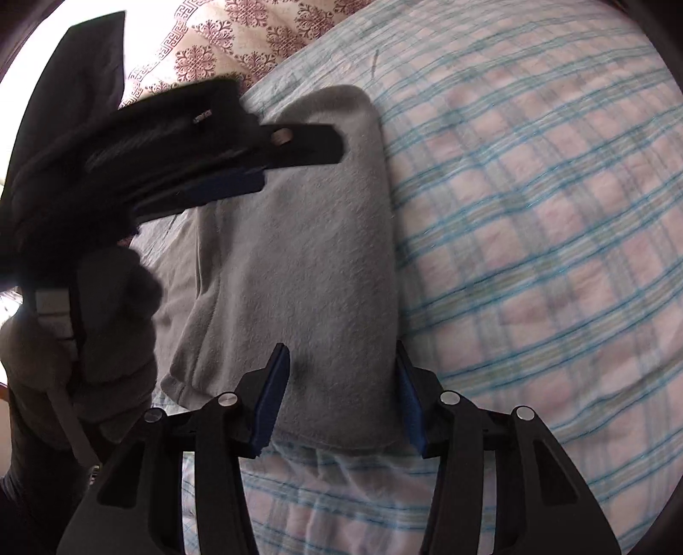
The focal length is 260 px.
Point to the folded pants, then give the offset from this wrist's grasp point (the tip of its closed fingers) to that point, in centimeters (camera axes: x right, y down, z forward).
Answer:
[299, 256], offset (-2.3, -5.1, 1.7)

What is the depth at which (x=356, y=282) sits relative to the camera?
4.64 inches

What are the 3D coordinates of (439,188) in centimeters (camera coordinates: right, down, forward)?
(5.3, -4.9, 12.6)

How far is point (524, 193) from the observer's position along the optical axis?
0.316ft

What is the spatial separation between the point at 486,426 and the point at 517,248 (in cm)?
7.4

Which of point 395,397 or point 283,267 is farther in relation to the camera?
point 283,267

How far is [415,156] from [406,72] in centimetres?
11.9

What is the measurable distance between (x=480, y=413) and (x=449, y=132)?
0.150 meters

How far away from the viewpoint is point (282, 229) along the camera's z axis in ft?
0.536

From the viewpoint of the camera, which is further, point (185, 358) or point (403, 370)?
point (185, 358)

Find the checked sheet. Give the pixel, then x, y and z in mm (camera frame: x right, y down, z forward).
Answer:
(534,235), at (85, -20, 90)

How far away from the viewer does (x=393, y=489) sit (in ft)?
0.297

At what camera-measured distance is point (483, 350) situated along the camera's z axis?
0.296 ft

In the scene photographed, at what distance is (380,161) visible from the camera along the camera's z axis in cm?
14.4

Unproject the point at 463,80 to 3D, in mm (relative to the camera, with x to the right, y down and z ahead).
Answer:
(91, -147, 132)

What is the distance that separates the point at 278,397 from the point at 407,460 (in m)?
0.063

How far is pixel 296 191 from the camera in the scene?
0.166m

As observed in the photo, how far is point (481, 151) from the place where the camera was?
116mm
